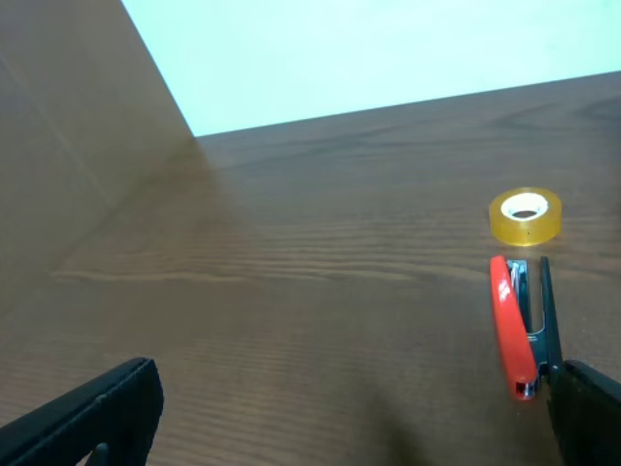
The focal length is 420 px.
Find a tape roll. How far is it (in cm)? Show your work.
Location: (525, 209)
Endpoints: (489, 216), (560, 216)
Apparent size = 560 - 489 = 71 px
Real size ≈ 5.3 cm
Distance = focal length * real size / apparent size = 420 * 5.3 / 71 = 31.4 cm
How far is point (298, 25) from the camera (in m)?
0.581
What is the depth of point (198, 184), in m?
0.591
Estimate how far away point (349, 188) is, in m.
0.472
